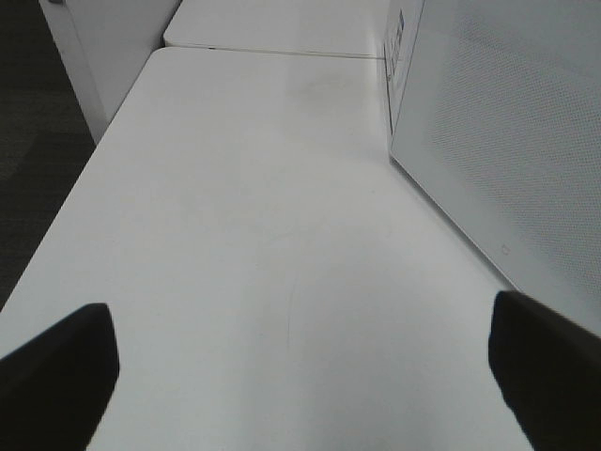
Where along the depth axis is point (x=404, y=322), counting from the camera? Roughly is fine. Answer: 40 cm
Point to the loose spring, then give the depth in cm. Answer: No loose spring in this image
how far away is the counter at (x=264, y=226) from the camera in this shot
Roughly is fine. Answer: 47 cm
